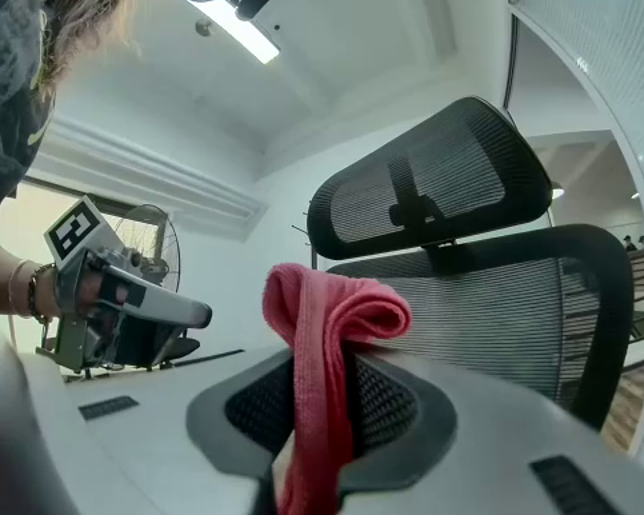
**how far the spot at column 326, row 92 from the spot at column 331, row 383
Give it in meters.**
2.99 m

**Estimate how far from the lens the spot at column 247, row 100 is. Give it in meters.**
2.11 m

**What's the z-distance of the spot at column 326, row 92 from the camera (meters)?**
2.12 m

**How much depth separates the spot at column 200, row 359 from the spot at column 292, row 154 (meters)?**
0.37 m

